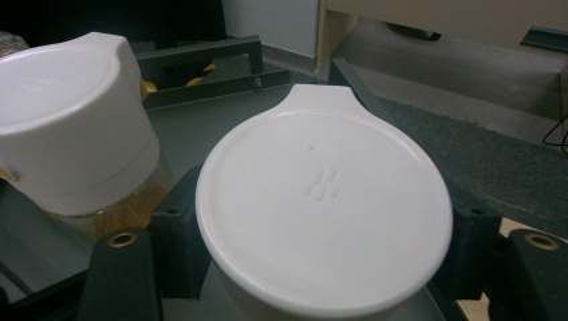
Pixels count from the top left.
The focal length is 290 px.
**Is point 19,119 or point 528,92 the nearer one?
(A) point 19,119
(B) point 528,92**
(A) point 19,119

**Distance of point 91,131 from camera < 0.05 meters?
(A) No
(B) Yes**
(A) No

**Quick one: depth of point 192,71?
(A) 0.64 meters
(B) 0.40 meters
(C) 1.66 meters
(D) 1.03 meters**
(C) 1.66 meters

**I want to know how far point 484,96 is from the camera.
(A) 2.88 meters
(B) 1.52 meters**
(B) 1.52 meters

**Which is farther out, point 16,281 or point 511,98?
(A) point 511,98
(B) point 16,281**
(A) point 511,98

